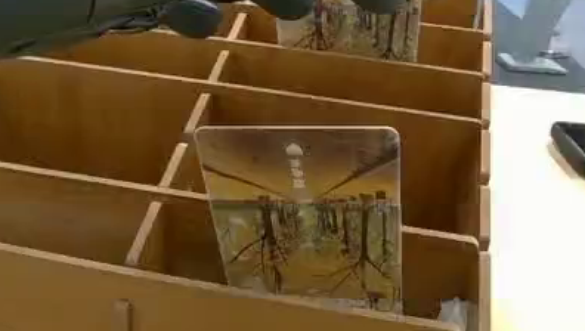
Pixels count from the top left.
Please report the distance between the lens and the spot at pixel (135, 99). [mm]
Close to 230 mm.
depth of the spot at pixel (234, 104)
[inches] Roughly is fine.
Roughly 9 in from the viewpoint.
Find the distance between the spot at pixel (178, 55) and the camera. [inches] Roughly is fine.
Roughly 10 in from the viewpoint.
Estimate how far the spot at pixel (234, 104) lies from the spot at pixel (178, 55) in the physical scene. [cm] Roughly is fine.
~4 cm
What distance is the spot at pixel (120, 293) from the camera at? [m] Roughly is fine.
The depth is 0.18 m.
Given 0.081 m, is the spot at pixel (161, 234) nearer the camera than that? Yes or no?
No.
